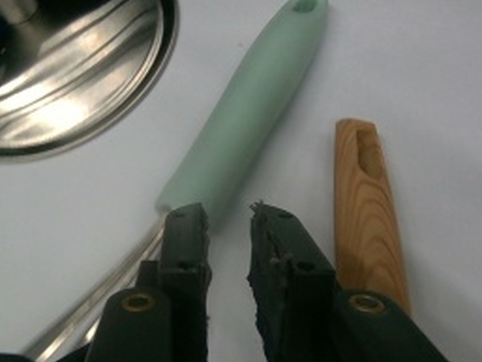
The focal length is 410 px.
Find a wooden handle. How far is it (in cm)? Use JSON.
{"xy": [364, 201], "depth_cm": 13.5}
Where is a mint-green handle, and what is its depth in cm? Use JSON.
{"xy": [250, 109], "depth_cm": 16.0}
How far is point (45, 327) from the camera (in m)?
0.161
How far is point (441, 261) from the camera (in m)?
0.143
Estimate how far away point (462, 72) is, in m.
0.167
